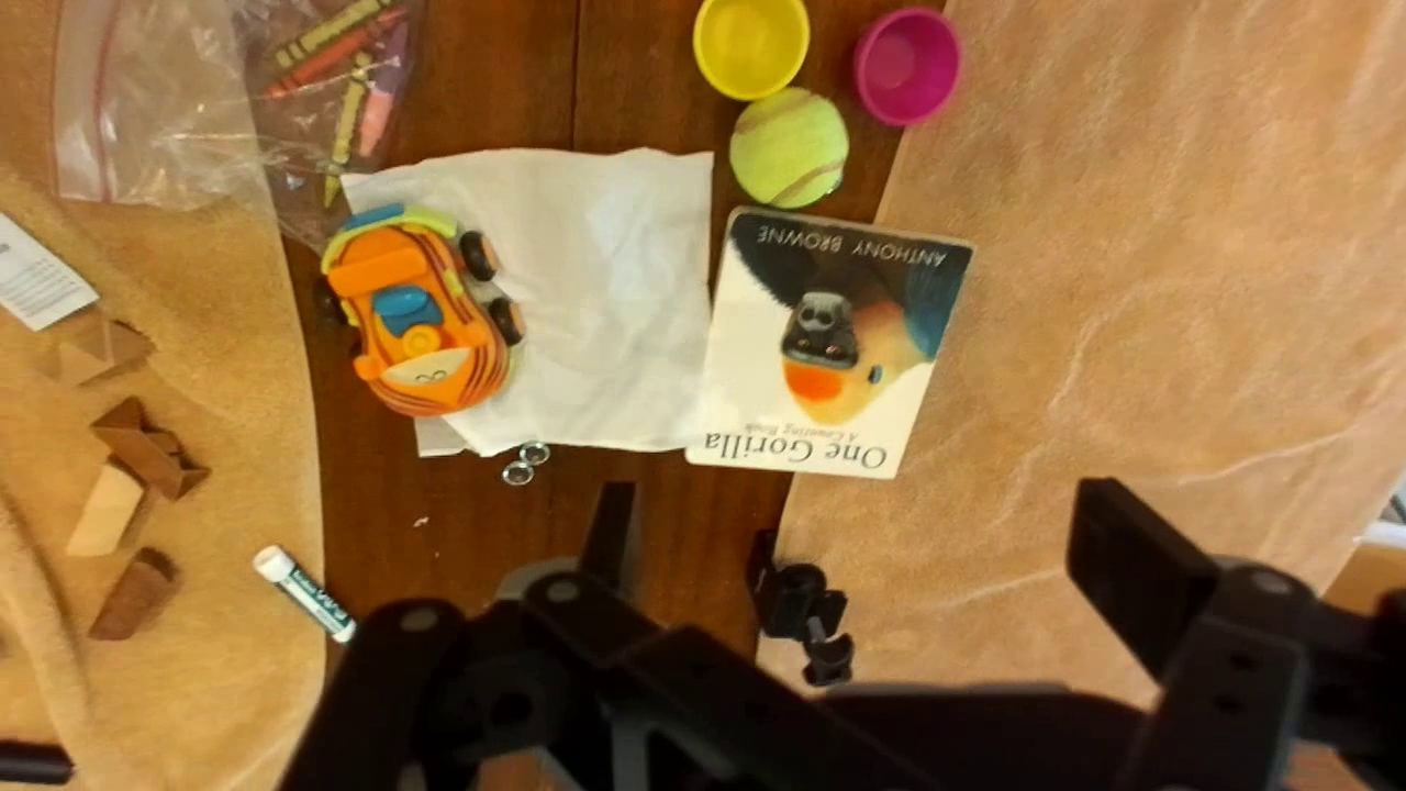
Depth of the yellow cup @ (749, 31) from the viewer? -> I'd estimate 16.9 inches.
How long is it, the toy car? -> Roughly 4.8 inches.
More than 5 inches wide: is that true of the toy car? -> No
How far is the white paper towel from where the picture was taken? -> The depth is 18.7 inches.
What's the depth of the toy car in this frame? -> I'd estimate 16.8 inches.
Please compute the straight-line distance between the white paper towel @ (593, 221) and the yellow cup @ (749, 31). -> 5.3 inches
